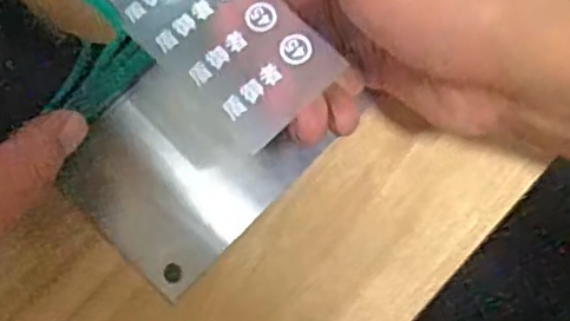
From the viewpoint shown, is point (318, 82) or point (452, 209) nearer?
point (318, 82)

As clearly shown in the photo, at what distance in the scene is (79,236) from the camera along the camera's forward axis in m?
0.283

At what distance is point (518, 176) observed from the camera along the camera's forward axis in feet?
0.982

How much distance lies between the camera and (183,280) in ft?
0.924

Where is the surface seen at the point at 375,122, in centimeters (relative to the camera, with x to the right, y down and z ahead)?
(3.5, -1.5, 30.3)

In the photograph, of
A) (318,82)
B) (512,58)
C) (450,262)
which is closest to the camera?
(512,58)

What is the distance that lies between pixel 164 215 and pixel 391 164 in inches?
3.49

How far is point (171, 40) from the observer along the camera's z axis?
9.98 inches

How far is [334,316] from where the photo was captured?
0.922ft

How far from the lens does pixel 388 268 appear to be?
28.8 cm

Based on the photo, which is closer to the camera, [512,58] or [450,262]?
[512,58]

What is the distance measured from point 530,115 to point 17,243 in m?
0.186

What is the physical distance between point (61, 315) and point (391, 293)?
123mm

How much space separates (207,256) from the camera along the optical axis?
284mm

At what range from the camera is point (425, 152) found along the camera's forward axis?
0.300m

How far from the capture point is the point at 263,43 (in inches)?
10.09

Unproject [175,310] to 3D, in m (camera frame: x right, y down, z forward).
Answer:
(-0.041, 0.056, 0.280)

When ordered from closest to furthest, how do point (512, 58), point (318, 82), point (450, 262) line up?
point (512, 58) → point (318, 82) → point (450, 262)

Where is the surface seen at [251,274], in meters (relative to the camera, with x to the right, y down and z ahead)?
(-0.012, 0.043, 0.284)

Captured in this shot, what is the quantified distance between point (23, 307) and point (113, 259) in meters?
0.038

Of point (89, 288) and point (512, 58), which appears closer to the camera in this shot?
point (512, 58)

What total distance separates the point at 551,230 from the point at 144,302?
223 mm

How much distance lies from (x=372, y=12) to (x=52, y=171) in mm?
110
